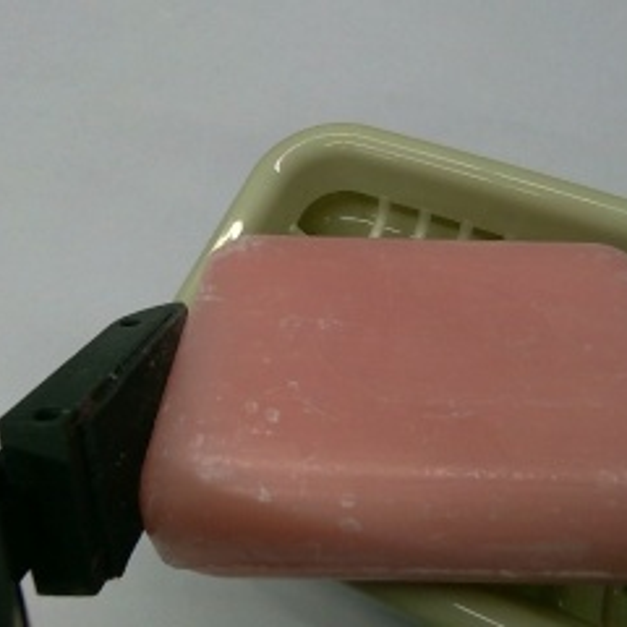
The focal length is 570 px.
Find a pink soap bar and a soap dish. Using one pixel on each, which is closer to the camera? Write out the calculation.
Pink soap bar: pixel (437, 421), depth ≈ 6.8 cm
Soap dish: pixel (351, 181), depth ≈ 12.9 cm
Depths: 6.8 < 12.9
Closer: pink soap bar
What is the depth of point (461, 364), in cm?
7.3
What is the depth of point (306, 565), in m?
0.07
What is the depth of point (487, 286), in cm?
8.2
